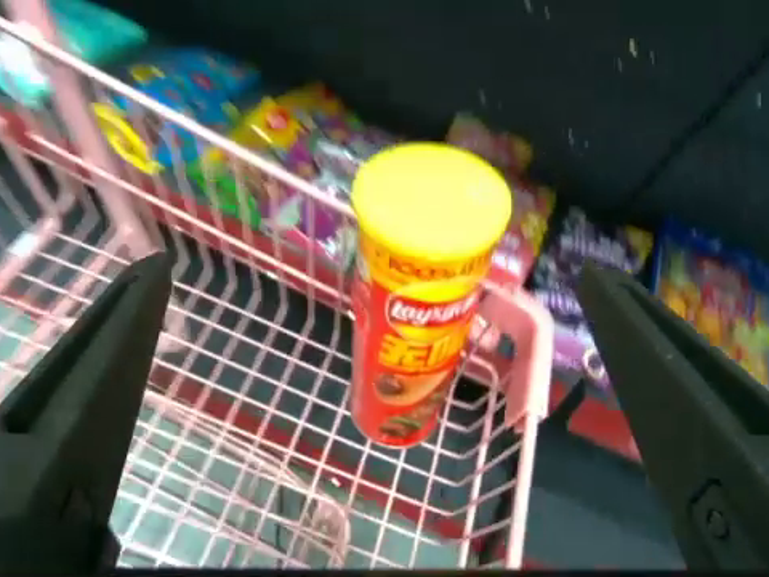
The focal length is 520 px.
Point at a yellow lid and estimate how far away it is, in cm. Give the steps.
Location: (431, 199)
Endpoints: (351, 202), (510, 202)
Size in the image = 510 − 351 = 159 px
Physical size ≈ 6.8 cm
Distance = focal length × physical size ÷ size in the image = 520 × 6.8 ÷ 159 = 22.2 cm
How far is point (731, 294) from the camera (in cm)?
60.5
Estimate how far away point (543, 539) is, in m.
0.86
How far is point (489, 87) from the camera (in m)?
0.63
